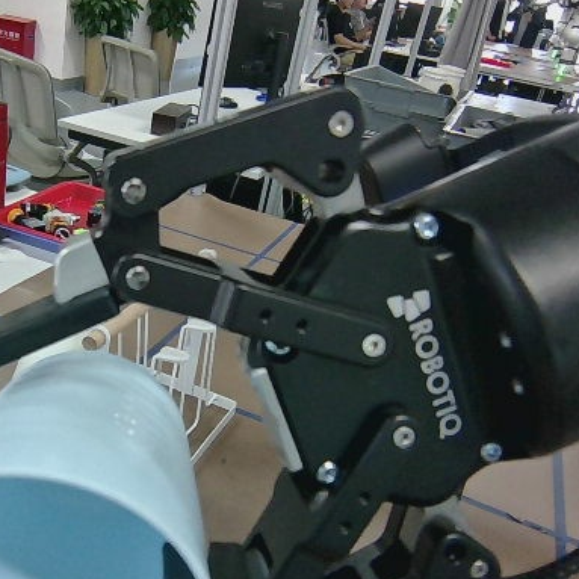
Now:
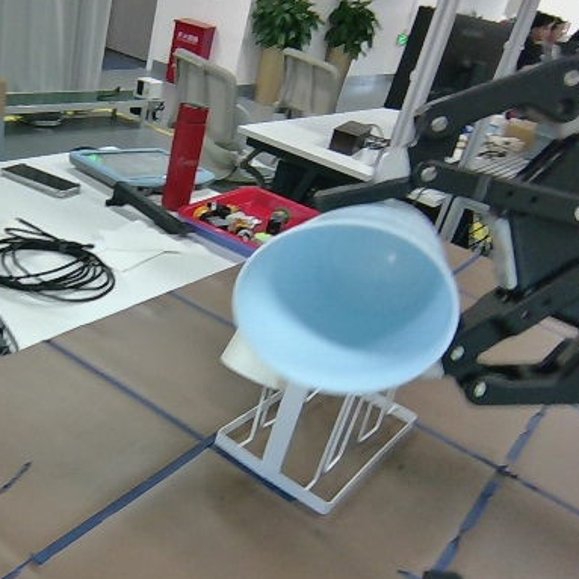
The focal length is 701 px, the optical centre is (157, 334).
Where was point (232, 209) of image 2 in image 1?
[48, 207]
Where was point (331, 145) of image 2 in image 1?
[152, 129]
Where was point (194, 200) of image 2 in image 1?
[8, 202]
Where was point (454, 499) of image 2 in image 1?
hidden
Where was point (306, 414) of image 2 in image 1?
hidden
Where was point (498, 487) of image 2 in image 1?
hidden
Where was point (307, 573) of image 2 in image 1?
out of view
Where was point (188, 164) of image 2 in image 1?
out of view
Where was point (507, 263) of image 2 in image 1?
moved
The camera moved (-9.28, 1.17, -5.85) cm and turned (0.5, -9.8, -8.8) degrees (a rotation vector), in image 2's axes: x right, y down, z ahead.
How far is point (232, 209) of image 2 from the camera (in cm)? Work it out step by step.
Same point in image 1: (48, 207)
Lens distortion: small
With the camera's turn undone = (48, 207) rotated by (-0.5, 9.8, 8.8) degrees = (188, 209)
Shift in x = 188 - 232 = -44 px
Pixels from centre = 188 - 157 = 31 px
Depth = (focal length · move right - pixels from centre · move ahead) / shift = (701 · (-9.28) - 31 · (-5.85)) / (-44) = (-6505.28 - (-181.35)) / (-44) = -6323.93 / (-44) = 143.7 cm
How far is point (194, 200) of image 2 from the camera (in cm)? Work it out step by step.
Same point in image 1: (8, 202)
Lens distortion: small
With the camera's turn undone = (8, 202) rotated by (-0.5, 9.8, 8.8) degrees = (151, 199)
Shift in x = 151 - 194 = -43 px
Pixels from centre = 151 - 157 = -6 px
Depth = (focal length · move right - pixels from centre · move ahead) / shift = (701 · (-9.28) - (-6) · (-5.85)) / (-43) = (-6505.28 - 35.1) / (-43) = -6540.38 / (-43) = 152.1 cm
